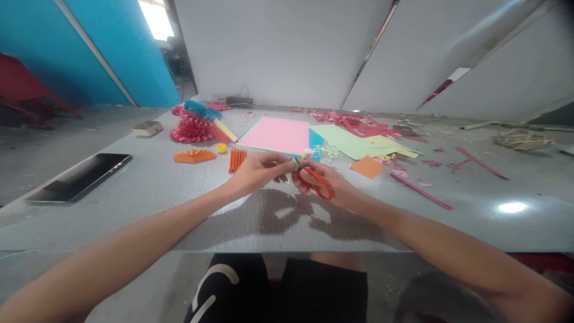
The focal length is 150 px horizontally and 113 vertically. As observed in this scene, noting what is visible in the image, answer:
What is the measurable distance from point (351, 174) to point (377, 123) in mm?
585

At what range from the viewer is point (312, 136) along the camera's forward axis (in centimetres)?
57.9

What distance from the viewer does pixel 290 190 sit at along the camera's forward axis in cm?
33.0

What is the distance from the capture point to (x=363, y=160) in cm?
47.2

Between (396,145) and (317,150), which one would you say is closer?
(317,150)

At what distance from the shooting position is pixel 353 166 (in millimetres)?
440

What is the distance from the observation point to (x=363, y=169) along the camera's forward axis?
17.24 inches

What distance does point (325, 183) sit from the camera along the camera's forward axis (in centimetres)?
22.4

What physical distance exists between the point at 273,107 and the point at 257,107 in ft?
0.311

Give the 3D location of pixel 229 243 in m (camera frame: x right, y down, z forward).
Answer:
(-0.091, 0.172, 0.221)

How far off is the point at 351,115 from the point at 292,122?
0.375 meters

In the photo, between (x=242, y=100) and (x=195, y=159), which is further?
(x=242, y=100)

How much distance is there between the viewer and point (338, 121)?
0.741 metres

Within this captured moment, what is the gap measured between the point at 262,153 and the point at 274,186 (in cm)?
13.6

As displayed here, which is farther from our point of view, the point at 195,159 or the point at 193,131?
the point at 193,131

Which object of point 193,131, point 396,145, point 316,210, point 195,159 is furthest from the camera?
point 396,145

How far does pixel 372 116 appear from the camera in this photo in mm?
898

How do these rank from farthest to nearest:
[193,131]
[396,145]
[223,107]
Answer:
[223,107] → [396,145] → [193,131]

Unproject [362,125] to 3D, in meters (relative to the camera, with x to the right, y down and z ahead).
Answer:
(0.360, -0.229, 0.741)

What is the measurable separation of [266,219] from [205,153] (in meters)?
0.281

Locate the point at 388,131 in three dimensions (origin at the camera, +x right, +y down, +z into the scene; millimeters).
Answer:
(456, -180, 715)

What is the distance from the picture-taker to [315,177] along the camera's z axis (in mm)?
227

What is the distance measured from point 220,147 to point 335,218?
0.368 meters
